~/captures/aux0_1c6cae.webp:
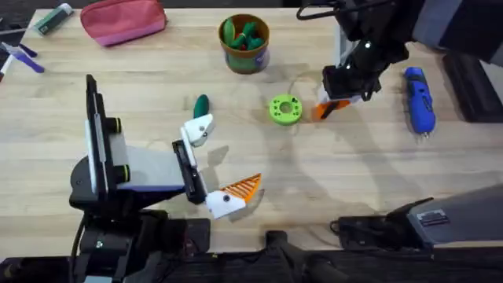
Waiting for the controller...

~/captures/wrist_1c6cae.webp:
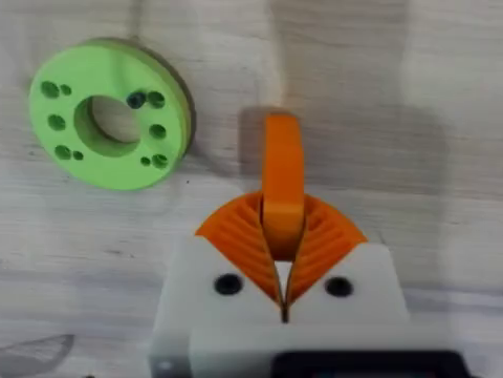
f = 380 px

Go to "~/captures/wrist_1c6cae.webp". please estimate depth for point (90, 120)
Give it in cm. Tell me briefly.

Close to 24.0 centimeters.

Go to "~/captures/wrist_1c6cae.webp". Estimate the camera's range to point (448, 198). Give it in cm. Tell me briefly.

Close to 25.8 centimeters.

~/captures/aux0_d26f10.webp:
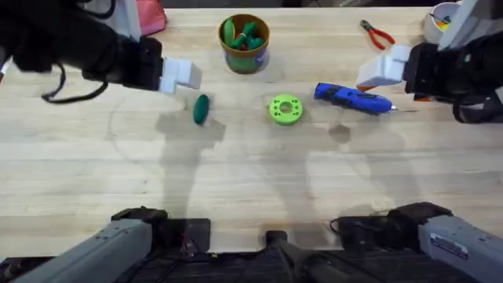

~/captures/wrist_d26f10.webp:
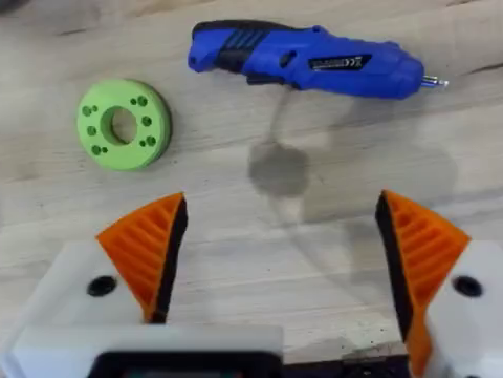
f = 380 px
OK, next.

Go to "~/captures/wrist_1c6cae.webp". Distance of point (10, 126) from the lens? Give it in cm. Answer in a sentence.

The depth is 25.2 centimeters.

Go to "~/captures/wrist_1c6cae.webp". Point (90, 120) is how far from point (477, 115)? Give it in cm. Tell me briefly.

~23.7 centimeters

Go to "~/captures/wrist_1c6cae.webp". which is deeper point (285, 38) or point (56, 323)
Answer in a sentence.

That would be point (56, 323).

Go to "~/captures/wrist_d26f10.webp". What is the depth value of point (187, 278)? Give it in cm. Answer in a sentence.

The depth is 42.1 centimeters.

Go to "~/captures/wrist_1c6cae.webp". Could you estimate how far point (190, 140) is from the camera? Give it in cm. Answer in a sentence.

It's about 24.8 centimeters away.

